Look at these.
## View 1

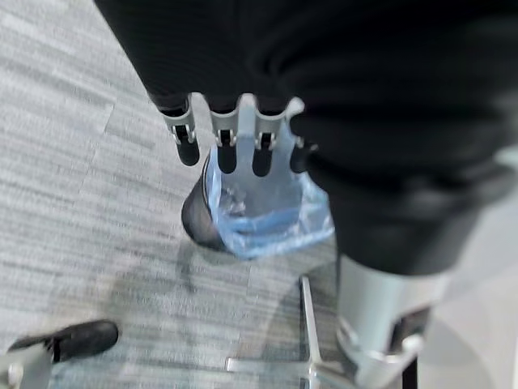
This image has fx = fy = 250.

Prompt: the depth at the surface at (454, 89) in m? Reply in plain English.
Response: Relative to the camera, the surface at (454, 89) sits at a depth of 0.040 meters.

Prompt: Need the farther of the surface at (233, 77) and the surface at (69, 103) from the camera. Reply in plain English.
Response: Comparing the surface at (233, 77) with the surface at (69, 103), the object at greater depth is the surface at (69, 103).

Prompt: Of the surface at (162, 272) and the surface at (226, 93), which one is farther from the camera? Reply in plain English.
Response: Of the surface at (226, 93) and the surface at (162, 272), the more remote from the camera is the surface at (162, 272).

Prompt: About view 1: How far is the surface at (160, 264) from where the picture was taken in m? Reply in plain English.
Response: Seen from the camera, the surface at (160, 264) lies at a depth of 0.543 meters.

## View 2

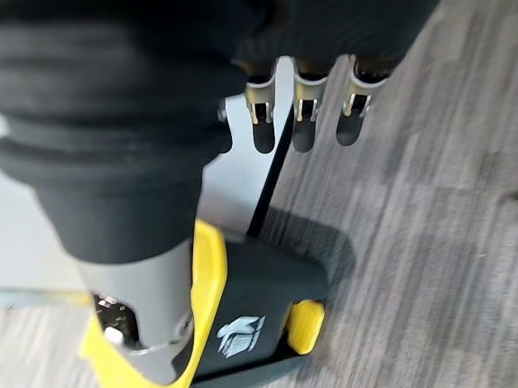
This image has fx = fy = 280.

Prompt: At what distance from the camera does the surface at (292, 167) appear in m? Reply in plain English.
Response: From the lens, the surface at (292, 167) is about 0.837 meters away.

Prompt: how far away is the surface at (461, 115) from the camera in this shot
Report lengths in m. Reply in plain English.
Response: The surface at (461, 115) sits 0.607 meters from the camera.

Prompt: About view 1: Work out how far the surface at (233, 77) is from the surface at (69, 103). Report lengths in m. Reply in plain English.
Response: In the real scene, the surface at (233, 77) and the surface at (69, 103) are separated by 0.635 meters, point to point.

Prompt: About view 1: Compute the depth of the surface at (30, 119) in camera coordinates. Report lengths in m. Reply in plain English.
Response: The distance from the camera to the surface at (30, 119) is 0.497 meters.

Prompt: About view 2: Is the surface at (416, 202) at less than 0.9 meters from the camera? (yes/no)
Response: yes

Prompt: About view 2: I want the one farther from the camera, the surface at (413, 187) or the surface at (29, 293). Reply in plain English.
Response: Of the pair the surface at (413, 187) and the surface at (29, 293), the one farther out is the surface at (413, 187).

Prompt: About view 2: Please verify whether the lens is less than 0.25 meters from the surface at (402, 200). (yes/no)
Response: no

